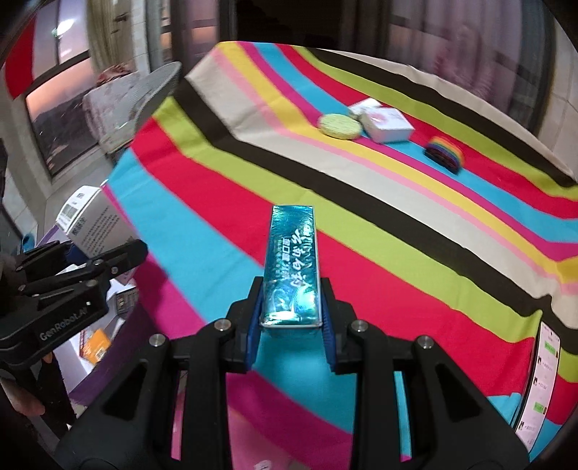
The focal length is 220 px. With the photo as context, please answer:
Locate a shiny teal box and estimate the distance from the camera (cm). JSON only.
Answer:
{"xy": [293, 264], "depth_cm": 10.7}

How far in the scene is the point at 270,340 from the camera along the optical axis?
14.0 cm

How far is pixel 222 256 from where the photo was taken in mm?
187

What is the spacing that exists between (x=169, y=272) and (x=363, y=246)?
0.178 m

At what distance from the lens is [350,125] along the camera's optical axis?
0.368 metres

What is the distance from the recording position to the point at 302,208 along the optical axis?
0.129 m

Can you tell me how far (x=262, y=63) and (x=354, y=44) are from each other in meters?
0.346

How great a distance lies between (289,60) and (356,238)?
1.435 feet

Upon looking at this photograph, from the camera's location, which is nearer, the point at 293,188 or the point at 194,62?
the point at 293,188

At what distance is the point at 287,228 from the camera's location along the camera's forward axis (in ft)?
0.392

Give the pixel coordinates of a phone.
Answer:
[542, 383]

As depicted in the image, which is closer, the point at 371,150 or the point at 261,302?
the point at 261,302

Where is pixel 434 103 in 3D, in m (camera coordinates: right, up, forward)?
(0.302, 0.261, 0.349)

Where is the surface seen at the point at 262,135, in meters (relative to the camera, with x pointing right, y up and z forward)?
(-0.052, 0.154, 0.353)

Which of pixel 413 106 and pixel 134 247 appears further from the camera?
pixel 413 106

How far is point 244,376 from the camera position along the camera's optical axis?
12.1cm

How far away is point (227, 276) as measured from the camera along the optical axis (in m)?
0.174

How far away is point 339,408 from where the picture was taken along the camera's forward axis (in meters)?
0.106

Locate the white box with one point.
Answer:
(92, 222)

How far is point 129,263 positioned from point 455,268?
0.286m
